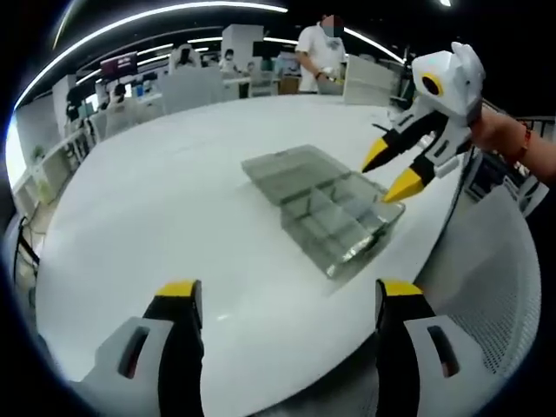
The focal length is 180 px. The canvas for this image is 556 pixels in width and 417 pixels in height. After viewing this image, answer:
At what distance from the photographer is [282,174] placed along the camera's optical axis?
31.1 cm

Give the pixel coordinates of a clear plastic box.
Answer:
[334,221]

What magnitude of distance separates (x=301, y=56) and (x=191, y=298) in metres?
1.734

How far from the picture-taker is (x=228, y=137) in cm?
51.8

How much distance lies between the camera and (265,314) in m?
0.175

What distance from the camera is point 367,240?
19.7 centimetres

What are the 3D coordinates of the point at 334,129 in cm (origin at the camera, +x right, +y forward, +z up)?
(18.0, 62.3, 26.7)

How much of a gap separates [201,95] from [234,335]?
1304 mm

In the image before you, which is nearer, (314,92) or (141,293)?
(141,293)

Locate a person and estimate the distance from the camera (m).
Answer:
[320, 52], 1.176 m

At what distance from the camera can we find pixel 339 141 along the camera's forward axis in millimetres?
542

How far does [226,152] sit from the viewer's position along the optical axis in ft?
1.458

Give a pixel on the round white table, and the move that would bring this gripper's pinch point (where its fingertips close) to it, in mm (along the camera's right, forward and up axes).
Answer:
(156, 200), offset (-250, 173, 55)

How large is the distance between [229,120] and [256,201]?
1.667ft

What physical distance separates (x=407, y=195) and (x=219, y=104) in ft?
3.587

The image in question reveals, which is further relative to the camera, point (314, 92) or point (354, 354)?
point (314, 92)

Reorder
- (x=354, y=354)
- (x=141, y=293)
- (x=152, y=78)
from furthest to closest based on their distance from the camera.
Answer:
(x=152, y=78), (x=141, y=293), (x=354, y=354)

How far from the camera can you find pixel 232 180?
0.353m

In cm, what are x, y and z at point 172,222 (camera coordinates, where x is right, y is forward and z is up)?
(-18.6, 26.1, -3.3)

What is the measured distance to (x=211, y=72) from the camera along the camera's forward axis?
94.9cm
